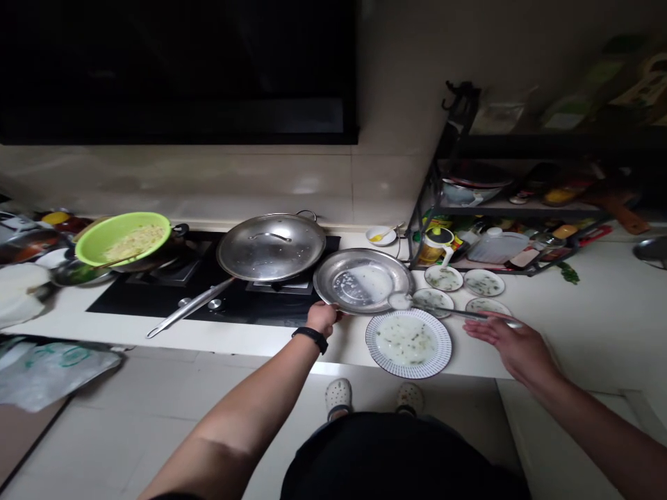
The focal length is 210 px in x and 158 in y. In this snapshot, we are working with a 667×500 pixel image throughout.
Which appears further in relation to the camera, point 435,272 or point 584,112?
point 435,272

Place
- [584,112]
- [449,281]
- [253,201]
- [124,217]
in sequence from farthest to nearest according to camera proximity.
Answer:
[253,201]
[124,217]
[449,281]
[584,112]

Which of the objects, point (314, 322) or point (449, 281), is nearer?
point (314, 322)

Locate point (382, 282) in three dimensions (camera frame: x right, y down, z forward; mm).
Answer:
(164, 140, 697)

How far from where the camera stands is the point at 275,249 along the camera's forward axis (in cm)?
62.9

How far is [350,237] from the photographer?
83.9 cm

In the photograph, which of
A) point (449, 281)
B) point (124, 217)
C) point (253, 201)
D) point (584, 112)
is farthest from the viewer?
point (253, 201)

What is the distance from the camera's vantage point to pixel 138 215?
749 millimetres

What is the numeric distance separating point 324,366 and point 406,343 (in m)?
0.997

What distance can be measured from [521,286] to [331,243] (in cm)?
68.4

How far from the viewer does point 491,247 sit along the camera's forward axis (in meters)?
0.622

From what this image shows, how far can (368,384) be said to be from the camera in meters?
1.151

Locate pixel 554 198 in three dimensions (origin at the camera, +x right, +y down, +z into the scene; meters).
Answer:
(0.512, -0.159, 0.457)

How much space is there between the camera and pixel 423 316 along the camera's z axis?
0.557 m

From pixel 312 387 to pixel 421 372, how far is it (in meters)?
1.057

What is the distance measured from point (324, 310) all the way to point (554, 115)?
66.9 centimetres

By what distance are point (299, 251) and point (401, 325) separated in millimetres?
390

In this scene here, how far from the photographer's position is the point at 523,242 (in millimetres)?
594

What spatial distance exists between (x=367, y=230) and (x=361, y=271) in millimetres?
211

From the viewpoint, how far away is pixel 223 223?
3.419 ft

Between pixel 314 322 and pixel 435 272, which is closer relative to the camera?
pixel 314 322

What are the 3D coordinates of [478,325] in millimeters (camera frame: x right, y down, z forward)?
(278, 189, 386)

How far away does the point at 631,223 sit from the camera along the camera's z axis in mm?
376
